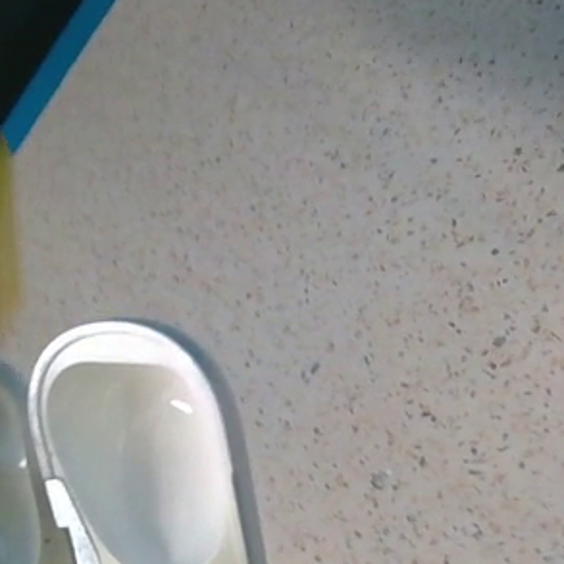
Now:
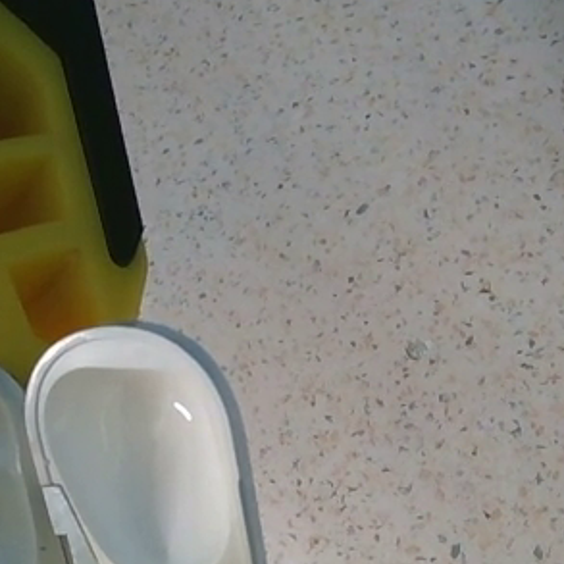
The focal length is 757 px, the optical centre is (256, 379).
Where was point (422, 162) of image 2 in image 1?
[355, 318]
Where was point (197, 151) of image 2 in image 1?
hidden
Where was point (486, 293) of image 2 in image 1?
[427, 416]
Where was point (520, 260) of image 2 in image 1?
[449, 381]
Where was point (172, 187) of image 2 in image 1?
hidden
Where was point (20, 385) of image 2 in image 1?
moved
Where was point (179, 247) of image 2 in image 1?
hidden
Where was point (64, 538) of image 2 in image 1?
moved
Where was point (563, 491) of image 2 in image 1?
out of view
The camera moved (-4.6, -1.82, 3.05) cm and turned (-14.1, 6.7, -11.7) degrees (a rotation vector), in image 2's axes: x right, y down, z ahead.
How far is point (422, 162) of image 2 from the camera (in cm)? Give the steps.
Match in image 1: (355, 318)
Lens distortion: small
Without the rotation = (355, 318) rotated by (14.1, -6.7, 11.7) degrees = (299, 139)
Shift in x = 299 - 422 = -123 px
Pixels from centre = 299 - 256 = 43 px
Depth = (focal length * move right - pixels from centre * move ahead) / shift = (757 * (-4.6) - 43 * 3.05) / (-123) = (-3482.2 - 131.15) / (-123) = -3613.35 / (-123) = 29.4 cm
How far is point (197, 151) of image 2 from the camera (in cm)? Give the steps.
Match in image 1: hidden, so can't triangulate
Depth by eye: about 35.0 cm
